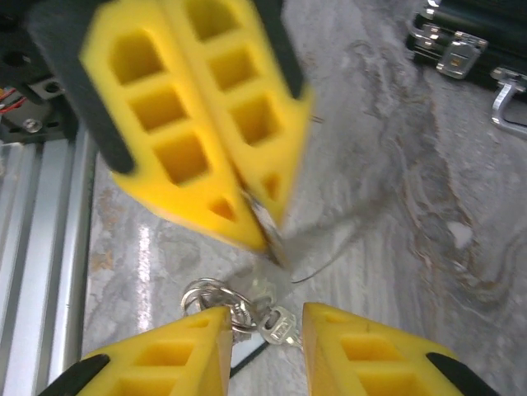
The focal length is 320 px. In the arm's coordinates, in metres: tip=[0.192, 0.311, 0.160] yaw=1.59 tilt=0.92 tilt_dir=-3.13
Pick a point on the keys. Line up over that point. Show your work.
Keys: pixel (278, 325)
Where the gripper would land: (268, 346)
Error right in the image ≈ 0.007 m
Error up in the image ≈ 0.013 m
Image right, in the arm's axes = (cos(yaw), sin(yaw)) = (cos(1.59), sin(1.59)) = (-0.019, 1.000)
Image up, in the arm's axes = (-sin(yaw), cos(yaw)) = (-1.000, -0.019)
Move = error right * image right + error up * image up = 0.007 * (-0.019, 1.000) + 0.013 * (-1.000, -0.019) = (-0.013, 0.007) m
Target = tip + move = (0.192, 0.311) + (-0.013, 0.007) = (0.179, 0.318) m
Distance to move = sqrt((-0.013)^2 + 0.007^2) = 0.015 m
Lined up to begin with (within 0.02 m)? 0.015 < 0.02, so yes
